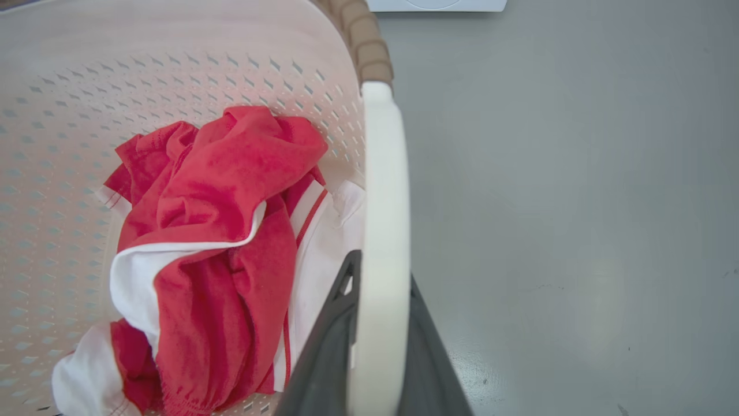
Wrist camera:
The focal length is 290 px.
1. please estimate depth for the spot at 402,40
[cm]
45.5 centimeters
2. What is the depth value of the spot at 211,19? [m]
0.123 meters
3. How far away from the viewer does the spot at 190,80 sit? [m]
0.157 meters
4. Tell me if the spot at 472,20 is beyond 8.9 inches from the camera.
Yes
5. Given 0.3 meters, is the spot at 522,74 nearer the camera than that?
No
